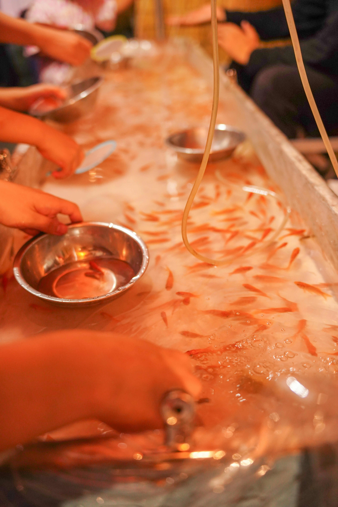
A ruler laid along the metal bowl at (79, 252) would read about 0.167 m.
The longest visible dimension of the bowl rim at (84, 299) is 0.152 m.
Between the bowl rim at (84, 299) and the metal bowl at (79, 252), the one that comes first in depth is the bowl rim.
